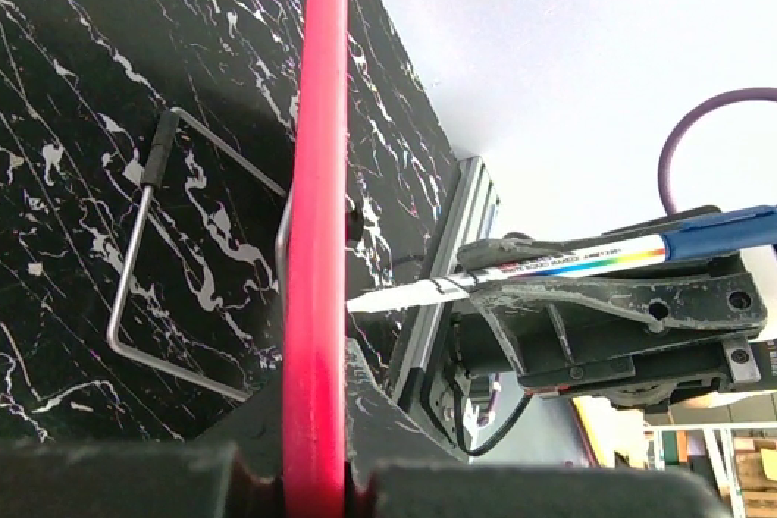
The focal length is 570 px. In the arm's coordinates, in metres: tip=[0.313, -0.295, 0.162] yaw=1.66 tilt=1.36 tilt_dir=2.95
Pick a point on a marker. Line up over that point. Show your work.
Marker: pixel (717, 234)
Where the gripper would land: (26, 402)
Offset right in the picture ≈ 0.126 m
Offset up in the picture ≈ 0.057 m
Picture right, in the arm's axes = (cos(yaw), sin(yaw)) = (cos(1.66), sin(1.66)) = (-0.089, 0.996)
Picture up, in the arm's axes = (-sin(yaw), cos(yaw)) = (-0.996, -0.089)
Move = offset right × picture right + offset up × picture up = 0.126 × (-0.089, 0.996) + 0.057 × (-0.996, -0.089) = (-0.068, 0.120) m
Goal = tip + move = (0.313, -0.295) + (-0.068, 0.120) = (0.245, -0.175) m
Distance to move = √((-0.068)² + 0.120²) = 0.138 m
Already lined up (within 0.02 m)? 0.138 ≥ 0.02, so no
